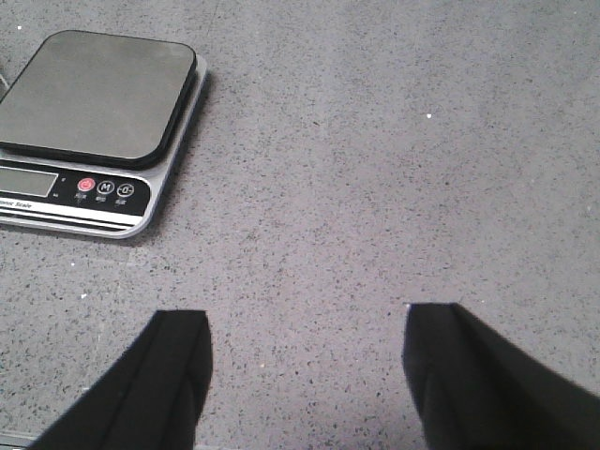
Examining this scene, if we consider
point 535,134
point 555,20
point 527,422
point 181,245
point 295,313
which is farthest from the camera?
point 555,20

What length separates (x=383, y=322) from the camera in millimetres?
313

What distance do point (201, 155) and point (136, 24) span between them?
202mm

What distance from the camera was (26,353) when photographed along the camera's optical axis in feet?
0.950

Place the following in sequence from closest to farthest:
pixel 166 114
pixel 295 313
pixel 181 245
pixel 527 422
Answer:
1. pixel 527 422
2. pixel 295 313
3. pixel 181 245
4. pixel 166 114

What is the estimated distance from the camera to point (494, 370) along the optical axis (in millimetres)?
83

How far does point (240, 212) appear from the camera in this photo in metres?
0.359

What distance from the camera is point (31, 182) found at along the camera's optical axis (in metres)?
0.339

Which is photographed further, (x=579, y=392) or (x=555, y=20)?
(x=555, y=20)

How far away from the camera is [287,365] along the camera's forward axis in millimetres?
293

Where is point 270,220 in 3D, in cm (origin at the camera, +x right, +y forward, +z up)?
(-2.1, 35.6, -0.5)

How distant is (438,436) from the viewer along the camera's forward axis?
0.087 meters

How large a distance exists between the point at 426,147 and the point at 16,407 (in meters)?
0.355

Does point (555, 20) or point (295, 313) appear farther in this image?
point (555, 20)

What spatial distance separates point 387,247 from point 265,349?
118 millimetres

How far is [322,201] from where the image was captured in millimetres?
370

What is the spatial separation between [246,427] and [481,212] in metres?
0.239

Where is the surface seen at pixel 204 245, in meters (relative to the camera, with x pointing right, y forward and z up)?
(-0.068, 0.341, -0.023)

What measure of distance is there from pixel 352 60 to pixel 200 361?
1.413ft

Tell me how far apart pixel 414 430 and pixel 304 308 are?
9.9 cm

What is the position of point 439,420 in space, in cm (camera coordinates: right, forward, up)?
(2.6, 8.6, -3.8)

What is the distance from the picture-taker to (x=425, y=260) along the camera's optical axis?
0.343 metres

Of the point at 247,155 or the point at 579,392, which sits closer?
the point at 579,392
